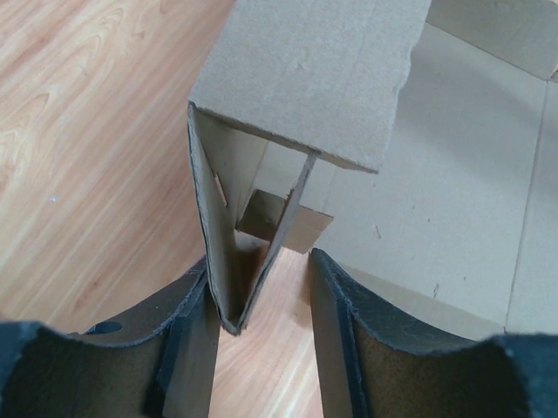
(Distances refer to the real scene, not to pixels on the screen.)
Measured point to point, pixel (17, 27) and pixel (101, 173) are 13.3 cm apart.
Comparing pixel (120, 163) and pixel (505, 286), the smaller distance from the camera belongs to pixel (120, 163).
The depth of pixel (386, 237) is 30.6 cm.
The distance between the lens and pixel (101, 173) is 26.9 cm.
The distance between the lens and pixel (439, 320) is 29.7 cm.
